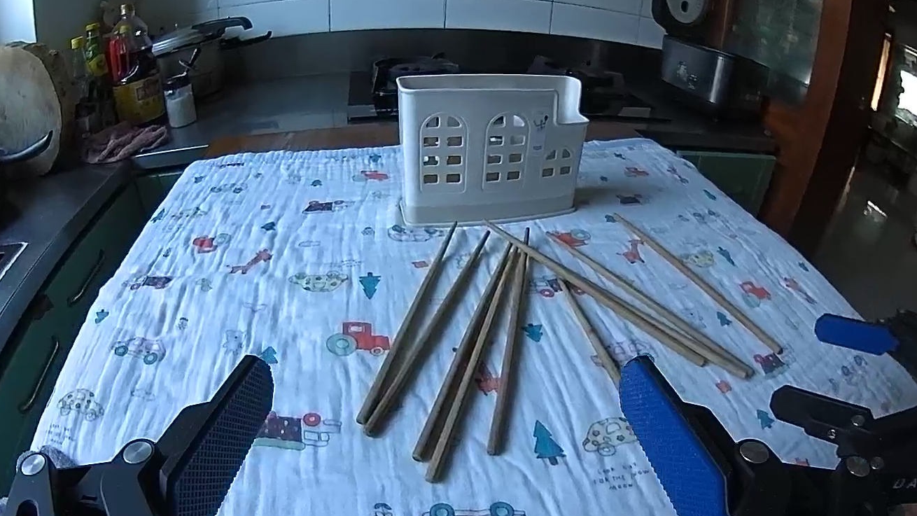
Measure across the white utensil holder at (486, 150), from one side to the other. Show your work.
True size ~ 15.4 cm
Edge pixels: (492, 74), (497, 220)
Size in pixels = sqrt((497 - 492)**2 + (220 - 74)**2) = 146 px
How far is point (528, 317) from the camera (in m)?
0.33
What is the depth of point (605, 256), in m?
0.40
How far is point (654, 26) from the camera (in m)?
1.23
